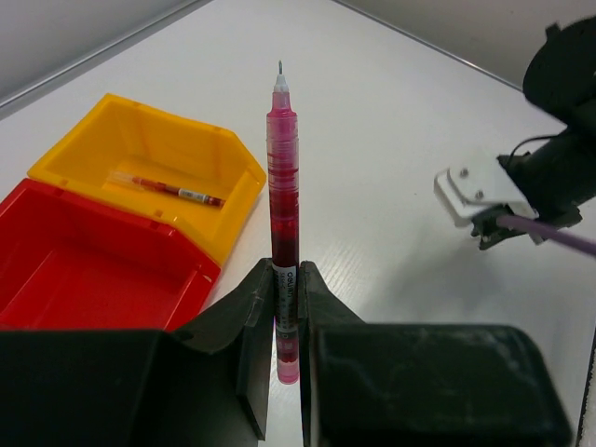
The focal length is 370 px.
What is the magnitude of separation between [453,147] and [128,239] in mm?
429

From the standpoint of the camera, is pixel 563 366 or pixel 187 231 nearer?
pixel 187 231

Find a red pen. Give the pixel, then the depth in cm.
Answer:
(284, 185), 11.5 cm

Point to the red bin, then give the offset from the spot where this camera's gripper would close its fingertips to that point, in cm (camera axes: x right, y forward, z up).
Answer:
(84,271), offset (-20.0, 19.4, -2.5)

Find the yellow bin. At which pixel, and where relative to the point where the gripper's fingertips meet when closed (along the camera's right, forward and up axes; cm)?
[228,218], offset (-6.3, 19.9, 2.6)

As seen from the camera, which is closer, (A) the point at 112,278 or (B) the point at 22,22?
(A) the point at 112,278

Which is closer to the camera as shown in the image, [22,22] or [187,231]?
[187,231]

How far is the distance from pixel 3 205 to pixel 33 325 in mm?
106

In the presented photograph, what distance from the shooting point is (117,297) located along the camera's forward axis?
0.336 meters

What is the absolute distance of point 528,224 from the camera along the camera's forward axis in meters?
0.257

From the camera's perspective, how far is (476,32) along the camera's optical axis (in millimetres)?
647

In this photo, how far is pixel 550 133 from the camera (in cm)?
55.1

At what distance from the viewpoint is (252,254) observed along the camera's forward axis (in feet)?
1.252

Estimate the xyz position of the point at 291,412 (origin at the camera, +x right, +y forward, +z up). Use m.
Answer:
(-0.008, 0.309, -0.157)

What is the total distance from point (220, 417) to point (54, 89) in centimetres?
55.6

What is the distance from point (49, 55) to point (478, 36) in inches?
27.35

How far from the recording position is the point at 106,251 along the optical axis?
351 mm

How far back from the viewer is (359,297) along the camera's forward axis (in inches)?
14.68

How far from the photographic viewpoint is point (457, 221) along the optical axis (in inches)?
10.41

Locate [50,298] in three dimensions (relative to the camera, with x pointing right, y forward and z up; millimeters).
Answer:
(-227, 326, -64)
